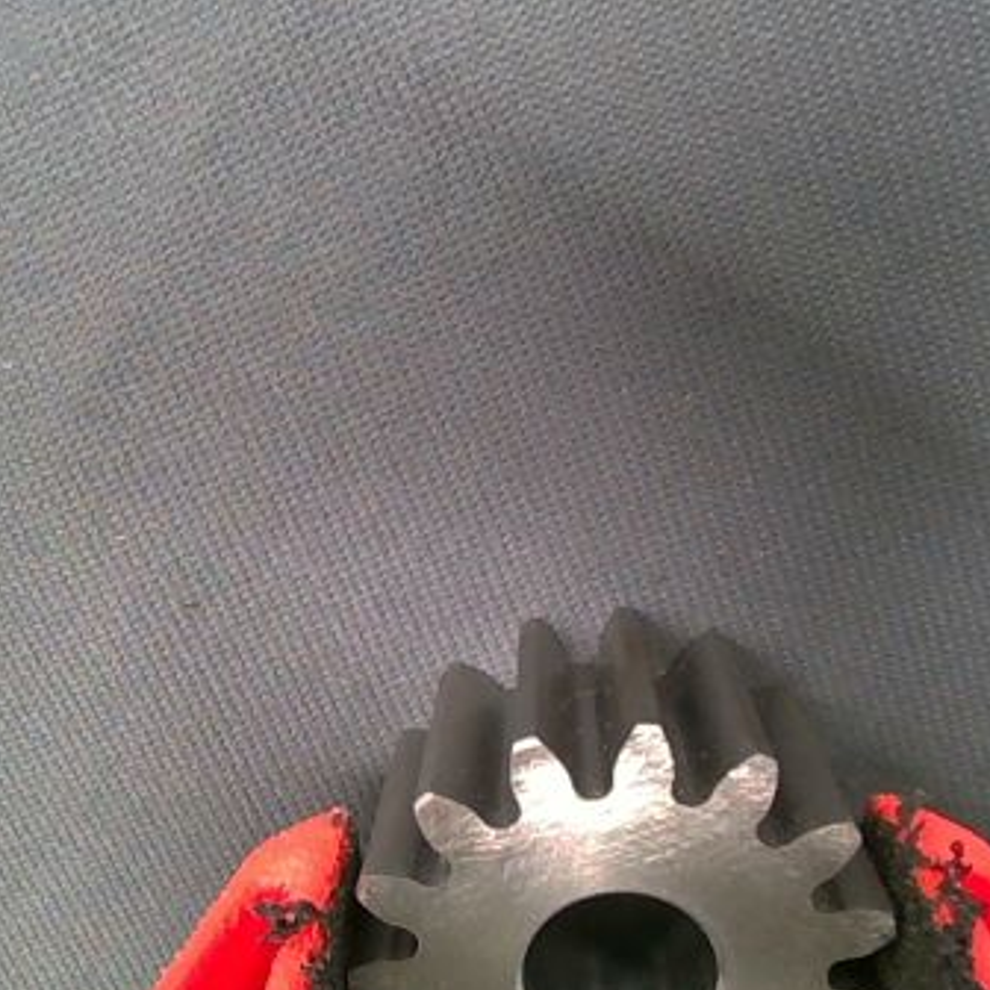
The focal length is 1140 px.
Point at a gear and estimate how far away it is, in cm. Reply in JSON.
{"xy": [629, 938], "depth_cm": 9.2}
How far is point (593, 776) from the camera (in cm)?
8.1
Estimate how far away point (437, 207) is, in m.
0.091
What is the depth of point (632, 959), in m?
0.091
